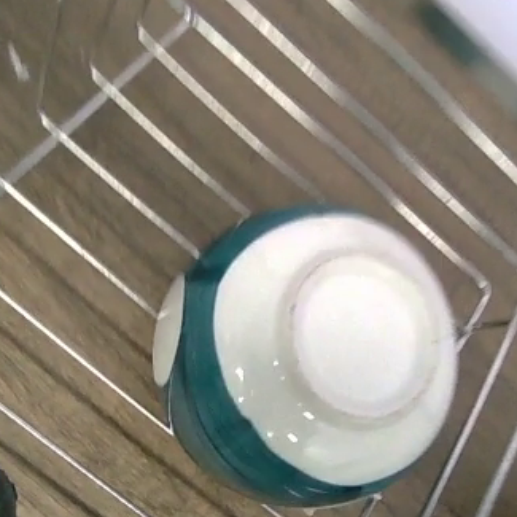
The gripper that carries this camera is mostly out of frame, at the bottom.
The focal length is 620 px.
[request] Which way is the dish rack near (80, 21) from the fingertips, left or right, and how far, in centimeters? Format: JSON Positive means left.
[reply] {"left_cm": 10.5}
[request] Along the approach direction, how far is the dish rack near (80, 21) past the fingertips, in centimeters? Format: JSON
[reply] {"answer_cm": 23.9}
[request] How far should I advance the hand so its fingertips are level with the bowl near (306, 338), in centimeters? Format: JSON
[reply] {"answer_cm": 9.5}
